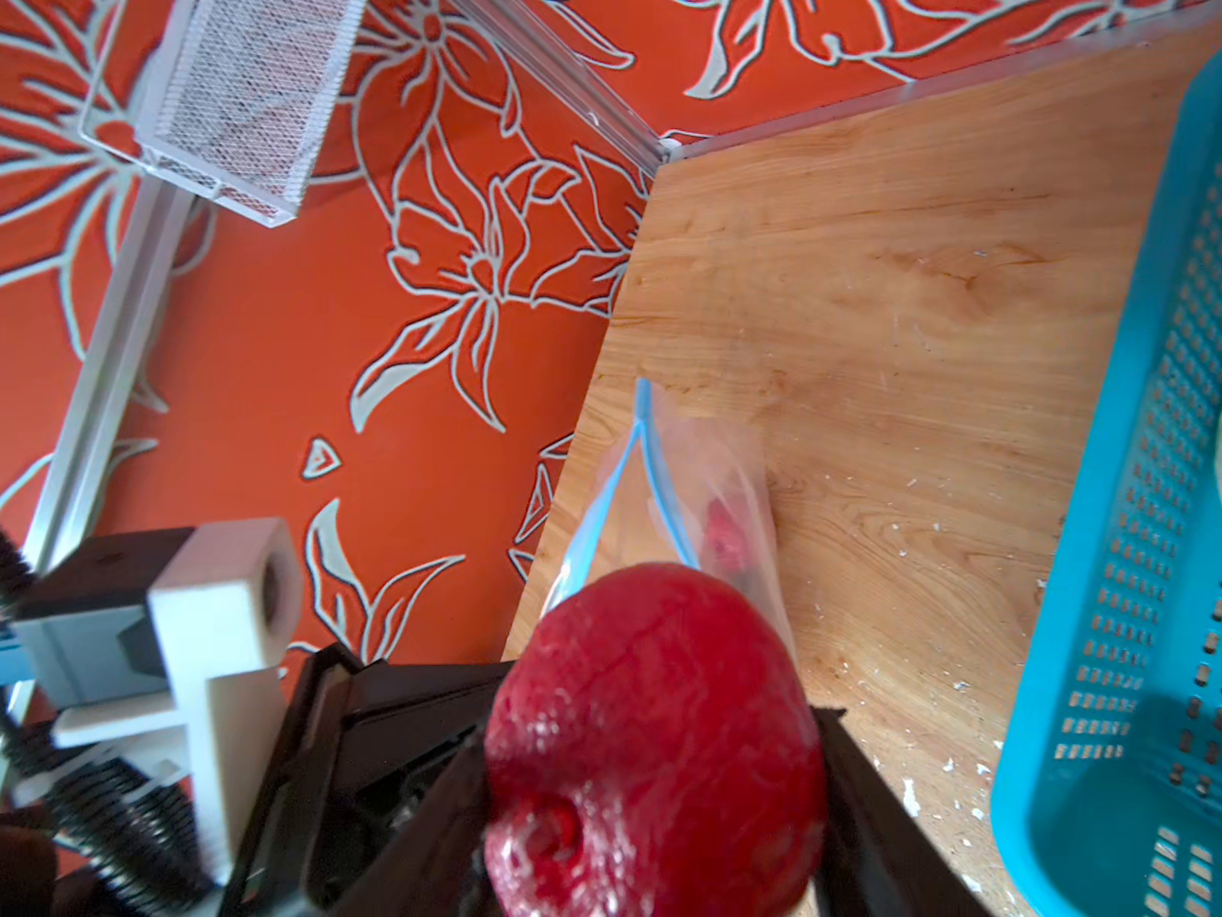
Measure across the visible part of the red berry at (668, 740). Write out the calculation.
True size ≈ 5.0 cm
Opposite edges: (485, 740), (820, 740)
Size in pixels = 820 - 485 = 335 px
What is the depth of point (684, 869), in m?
0.064
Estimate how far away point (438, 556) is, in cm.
65.2
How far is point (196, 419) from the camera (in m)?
0.477
